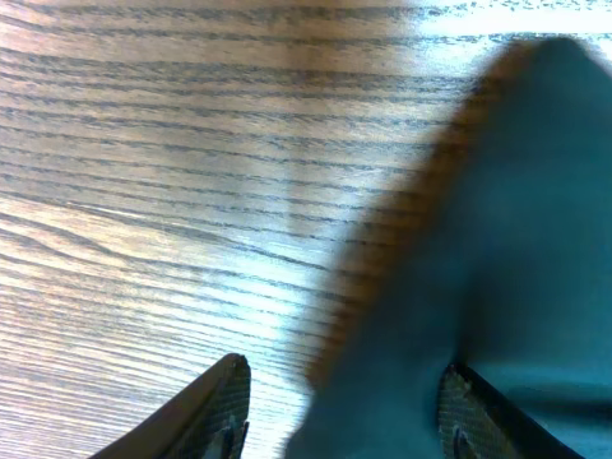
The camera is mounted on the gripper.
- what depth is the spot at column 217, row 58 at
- About 0.097 m.
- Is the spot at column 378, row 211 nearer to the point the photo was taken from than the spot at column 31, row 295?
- Yes
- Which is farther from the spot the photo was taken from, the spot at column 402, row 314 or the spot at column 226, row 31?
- the spot at column 402, row 314
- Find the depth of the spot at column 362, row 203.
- 0.109 m or so.
